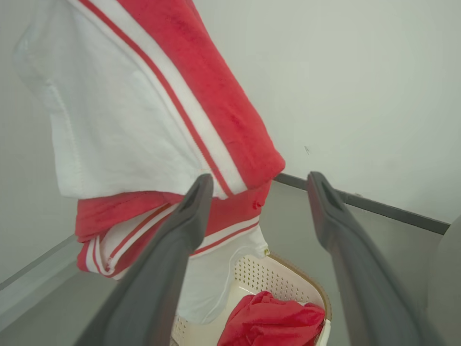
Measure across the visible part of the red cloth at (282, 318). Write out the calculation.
Real size ≈ 17.8 cm
Opposite edges: (228, 318), (324, 318)
Apparent size = 324 − 228 = 96 px
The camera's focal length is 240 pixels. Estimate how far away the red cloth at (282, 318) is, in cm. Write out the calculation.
Distance = focal length × real size / apparent size = 240 × 17.8 / 96 = 44.5 cm
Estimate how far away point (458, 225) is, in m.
0.41
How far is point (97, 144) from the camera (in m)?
0.16
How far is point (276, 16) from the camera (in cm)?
68.3
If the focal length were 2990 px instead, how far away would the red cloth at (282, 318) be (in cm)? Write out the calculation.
Distance = focal length × real size / apparent size = 2990 × 17.8 / 96 = 554.4 cm
